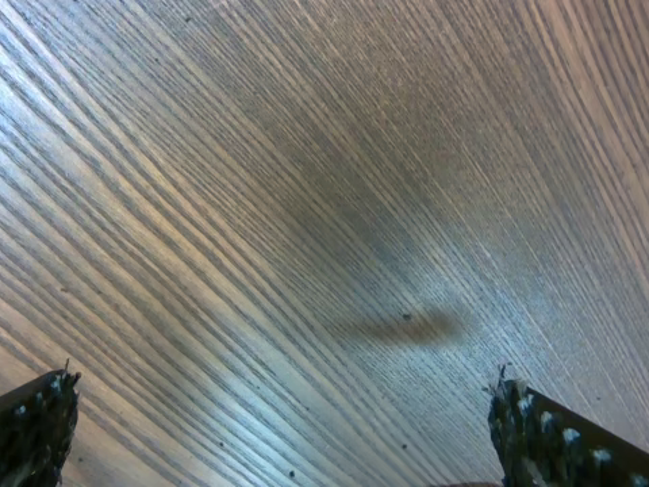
Which is nearer in depth, the point at (221, 363) or the point at (601, 410)?
Going with the point at (221, 363).
What's the camera depth reading for the point at (0, 50)?
Around 12.3 cm.
Assess if the point at (334, 88) is at a larger distance from the camera than the point at (348, 338).
No
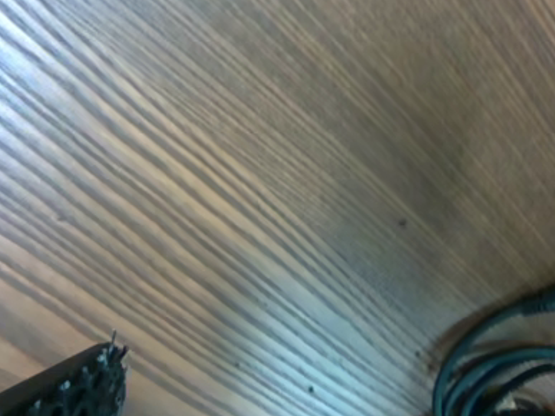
What's the camera depth reading for the point at (494, 48)?
Around 16.3 cm.
